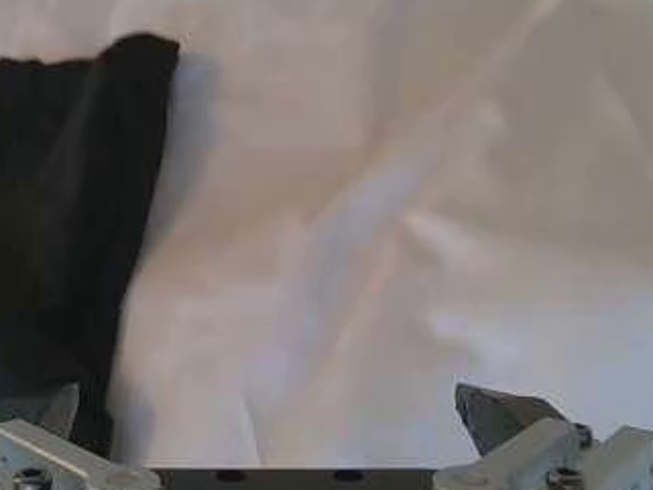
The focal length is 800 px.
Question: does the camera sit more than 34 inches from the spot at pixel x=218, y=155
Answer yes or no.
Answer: No

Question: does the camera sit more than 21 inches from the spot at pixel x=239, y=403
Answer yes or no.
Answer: No

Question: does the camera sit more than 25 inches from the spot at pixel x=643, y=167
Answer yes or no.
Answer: No

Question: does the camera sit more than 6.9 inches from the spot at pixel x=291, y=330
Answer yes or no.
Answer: Yes

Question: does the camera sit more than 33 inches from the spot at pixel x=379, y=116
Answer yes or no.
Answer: No

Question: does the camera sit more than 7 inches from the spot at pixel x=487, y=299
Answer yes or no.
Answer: Yes

